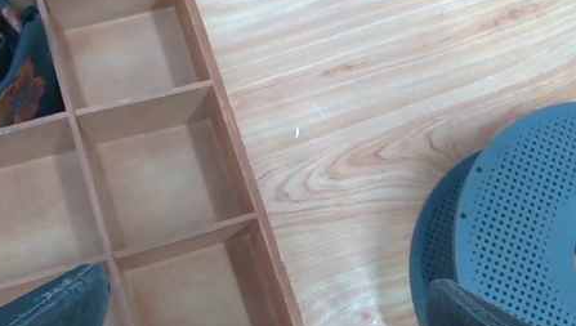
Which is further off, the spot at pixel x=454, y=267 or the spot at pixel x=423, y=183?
spot at pixel x=423, y=183
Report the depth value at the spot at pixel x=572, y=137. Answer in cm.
33.8
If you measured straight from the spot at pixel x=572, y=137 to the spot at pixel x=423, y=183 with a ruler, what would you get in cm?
9.5
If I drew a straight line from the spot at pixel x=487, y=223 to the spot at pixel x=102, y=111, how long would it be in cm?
22.5
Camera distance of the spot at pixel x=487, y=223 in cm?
30.9
